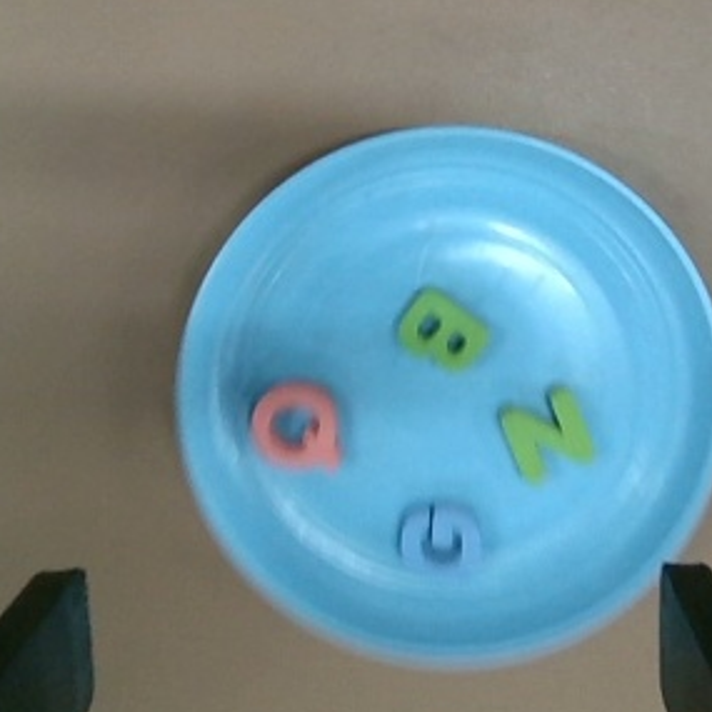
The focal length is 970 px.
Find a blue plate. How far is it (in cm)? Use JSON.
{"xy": [450, 370], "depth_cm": 36.8}
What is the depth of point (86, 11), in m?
0.360
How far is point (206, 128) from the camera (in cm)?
36.4
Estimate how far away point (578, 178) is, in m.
0.345
